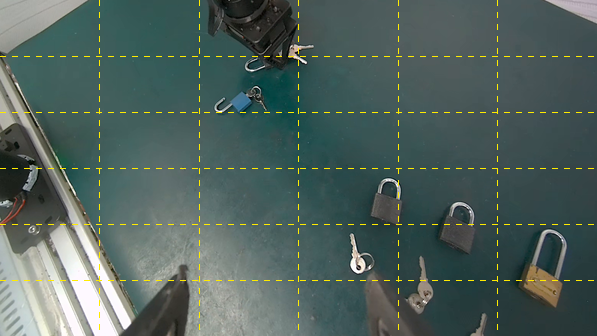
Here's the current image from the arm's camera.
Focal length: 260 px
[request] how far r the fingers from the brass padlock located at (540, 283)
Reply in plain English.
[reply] I estimate 32.7 cm.
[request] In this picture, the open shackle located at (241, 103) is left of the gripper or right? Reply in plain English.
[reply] Left.
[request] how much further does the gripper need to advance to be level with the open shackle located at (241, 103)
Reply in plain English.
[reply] 30.8 cm more.
